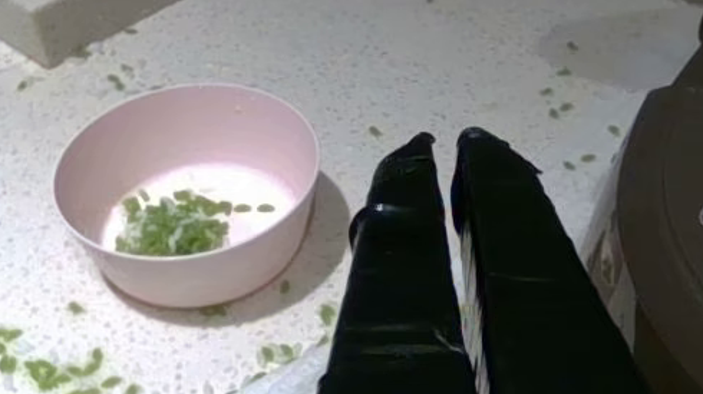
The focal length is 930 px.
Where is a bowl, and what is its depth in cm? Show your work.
Pixel: (214, 141)
Opposite edges: (55, 196), (312, 196)
Span in pixels = 312 - 55 = 257 px
True span ~ 11.6 cm
Distance from the camera = focal length * true span / span in pixels = 930 * 11.6 / 257 = 42.0 cm
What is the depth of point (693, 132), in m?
0.190
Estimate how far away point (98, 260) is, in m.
0.396
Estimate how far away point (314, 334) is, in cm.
39.3
